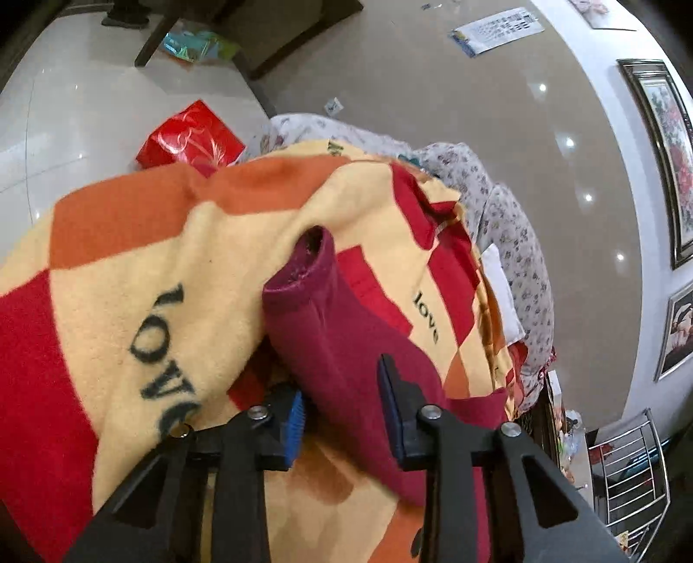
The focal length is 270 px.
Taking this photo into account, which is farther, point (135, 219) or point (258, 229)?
point (258, 229)

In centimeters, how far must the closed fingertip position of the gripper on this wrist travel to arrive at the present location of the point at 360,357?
1.7

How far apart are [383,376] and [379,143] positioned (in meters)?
0.622

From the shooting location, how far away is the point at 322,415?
0.367 ft

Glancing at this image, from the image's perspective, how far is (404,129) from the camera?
41.34 inches

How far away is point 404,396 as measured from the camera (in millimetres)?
86

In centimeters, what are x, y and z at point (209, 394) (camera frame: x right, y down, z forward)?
(-4.5, 3.4, 7.6)

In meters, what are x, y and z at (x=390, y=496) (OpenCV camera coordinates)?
(0.031, 0.137, 0.138)

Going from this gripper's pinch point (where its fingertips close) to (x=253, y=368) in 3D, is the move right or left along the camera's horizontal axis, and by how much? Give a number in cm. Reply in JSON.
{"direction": "left", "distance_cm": 3.7}

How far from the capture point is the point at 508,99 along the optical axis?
80.6 cm

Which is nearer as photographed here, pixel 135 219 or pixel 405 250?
pixel 135 219

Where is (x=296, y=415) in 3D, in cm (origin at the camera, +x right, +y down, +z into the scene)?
(-1.7, 4.3, 8.4)

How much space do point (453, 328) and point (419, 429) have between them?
26.2 centimetres

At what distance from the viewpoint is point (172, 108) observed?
629 mm

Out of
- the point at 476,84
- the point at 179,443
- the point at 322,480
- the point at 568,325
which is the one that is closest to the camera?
the point at 179,443

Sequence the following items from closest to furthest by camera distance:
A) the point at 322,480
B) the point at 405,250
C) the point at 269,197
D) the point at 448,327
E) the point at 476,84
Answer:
the point at 322,480, the point at 269,197, the point at 405,250, the point at 448,327, the point at 476,84

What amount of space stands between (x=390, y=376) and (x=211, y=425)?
0.231 feet

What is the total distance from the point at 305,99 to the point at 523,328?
151.0 cm

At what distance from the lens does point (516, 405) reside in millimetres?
926

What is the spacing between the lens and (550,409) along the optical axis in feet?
3.594

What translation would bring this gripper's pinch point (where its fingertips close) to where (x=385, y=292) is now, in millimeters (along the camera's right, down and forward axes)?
(33, -34, 83)

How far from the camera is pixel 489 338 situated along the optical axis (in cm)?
43.6

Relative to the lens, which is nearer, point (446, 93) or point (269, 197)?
point (269, 197)

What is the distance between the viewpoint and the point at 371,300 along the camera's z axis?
0.638ft

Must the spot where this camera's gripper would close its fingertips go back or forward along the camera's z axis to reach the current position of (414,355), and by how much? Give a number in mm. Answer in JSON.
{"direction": "forward", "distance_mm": 50}

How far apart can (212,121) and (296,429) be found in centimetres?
86.0

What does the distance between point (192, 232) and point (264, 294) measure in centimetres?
4.2
